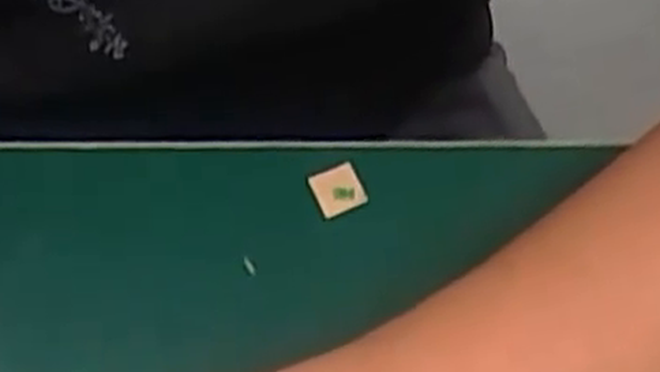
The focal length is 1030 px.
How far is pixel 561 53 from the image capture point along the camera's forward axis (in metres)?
0.587

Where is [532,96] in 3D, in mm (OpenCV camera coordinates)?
(119, -53, 604)

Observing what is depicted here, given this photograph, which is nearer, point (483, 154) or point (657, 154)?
point (657, 154)

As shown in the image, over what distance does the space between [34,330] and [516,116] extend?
36.0cm

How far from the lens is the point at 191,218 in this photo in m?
0.340

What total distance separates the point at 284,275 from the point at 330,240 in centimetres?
1.9

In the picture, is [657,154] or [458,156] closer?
[657,154]

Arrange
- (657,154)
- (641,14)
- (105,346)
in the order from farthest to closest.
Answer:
(641,14)
(105,346)
(657,154)

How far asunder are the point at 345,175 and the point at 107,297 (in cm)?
8.7

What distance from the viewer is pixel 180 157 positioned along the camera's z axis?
34.8 centimetres

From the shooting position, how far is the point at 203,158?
34.7 cm

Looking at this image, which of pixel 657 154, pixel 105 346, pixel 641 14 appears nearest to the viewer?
pixel 657 154

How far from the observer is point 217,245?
1.104ft

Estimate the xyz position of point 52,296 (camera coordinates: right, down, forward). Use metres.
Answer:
(-0.089, 0.035, 0.329)

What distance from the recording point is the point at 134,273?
13.13 inches

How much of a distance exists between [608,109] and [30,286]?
35.6 centimetres

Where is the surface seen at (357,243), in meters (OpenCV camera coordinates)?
(0.009, 0.019, 0.333)

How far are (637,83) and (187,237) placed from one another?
0.314 m

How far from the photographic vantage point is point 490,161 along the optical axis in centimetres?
33.1

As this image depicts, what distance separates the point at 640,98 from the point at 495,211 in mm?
266

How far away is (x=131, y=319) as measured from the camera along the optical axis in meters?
0.328

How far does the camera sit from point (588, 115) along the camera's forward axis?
58.0cm
